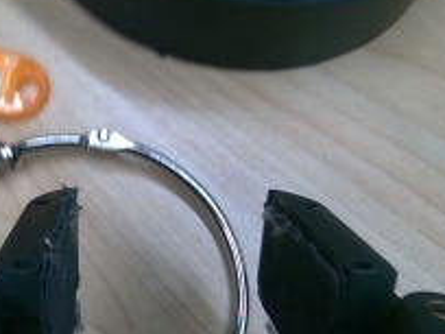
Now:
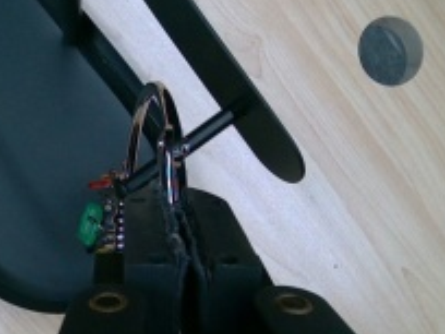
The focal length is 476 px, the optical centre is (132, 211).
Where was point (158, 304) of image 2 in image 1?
on the gripper
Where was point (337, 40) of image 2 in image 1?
out of view
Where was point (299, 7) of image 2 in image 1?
out of view
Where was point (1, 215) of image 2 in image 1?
out of view
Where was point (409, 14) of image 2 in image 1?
out of view
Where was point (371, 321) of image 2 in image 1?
out of view
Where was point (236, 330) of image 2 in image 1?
on the gripper
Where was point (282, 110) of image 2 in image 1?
out of view
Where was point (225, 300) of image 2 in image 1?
on the gripper
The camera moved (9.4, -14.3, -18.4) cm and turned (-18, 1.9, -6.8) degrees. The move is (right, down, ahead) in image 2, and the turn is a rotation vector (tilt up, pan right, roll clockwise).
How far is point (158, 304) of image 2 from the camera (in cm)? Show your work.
Same point in image 1: it moves with the camera, so can't triangulate
Depth by eye ≈ 8.2 cm
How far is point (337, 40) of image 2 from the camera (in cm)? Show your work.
Same point in image 1: out of view, so can't triangulate
Depth by eye ≈ 33.5 cm
